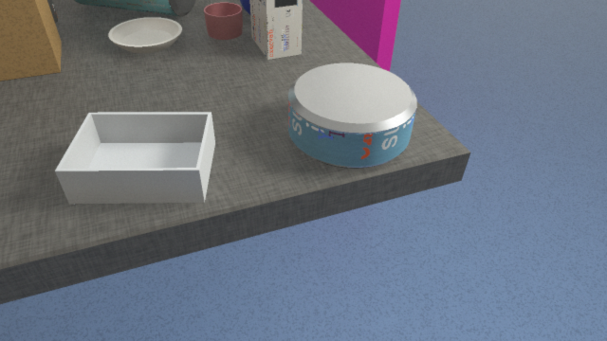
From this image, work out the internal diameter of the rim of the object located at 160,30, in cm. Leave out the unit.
5.9
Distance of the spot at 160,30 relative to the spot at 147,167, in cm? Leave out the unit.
20.7
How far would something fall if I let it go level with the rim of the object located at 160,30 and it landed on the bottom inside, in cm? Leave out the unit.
0.9
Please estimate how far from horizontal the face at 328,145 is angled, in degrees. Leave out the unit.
90
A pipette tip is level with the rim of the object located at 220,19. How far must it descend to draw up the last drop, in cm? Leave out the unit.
1.8
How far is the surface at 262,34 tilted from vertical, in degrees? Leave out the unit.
0
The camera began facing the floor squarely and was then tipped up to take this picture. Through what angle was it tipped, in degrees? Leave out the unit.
50
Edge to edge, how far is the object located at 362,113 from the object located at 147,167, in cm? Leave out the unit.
5.0
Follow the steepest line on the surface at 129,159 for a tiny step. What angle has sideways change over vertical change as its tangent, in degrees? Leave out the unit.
90
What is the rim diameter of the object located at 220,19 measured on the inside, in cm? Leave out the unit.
3.4
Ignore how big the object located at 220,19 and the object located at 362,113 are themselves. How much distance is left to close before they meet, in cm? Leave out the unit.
13.8
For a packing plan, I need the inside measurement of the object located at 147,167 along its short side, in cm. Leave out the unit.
5.4
